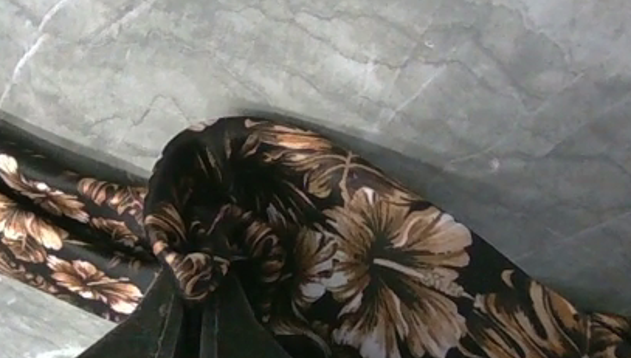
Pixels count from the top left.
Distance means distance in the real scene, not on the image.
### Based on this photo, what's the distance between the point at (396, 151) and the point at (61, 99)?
Approx. 0.069 meters.

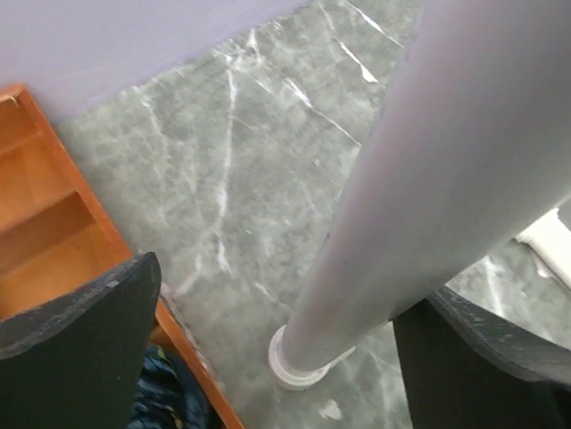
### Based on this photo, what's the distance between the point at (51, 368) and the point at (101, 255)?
Approx. 0.247 meters.

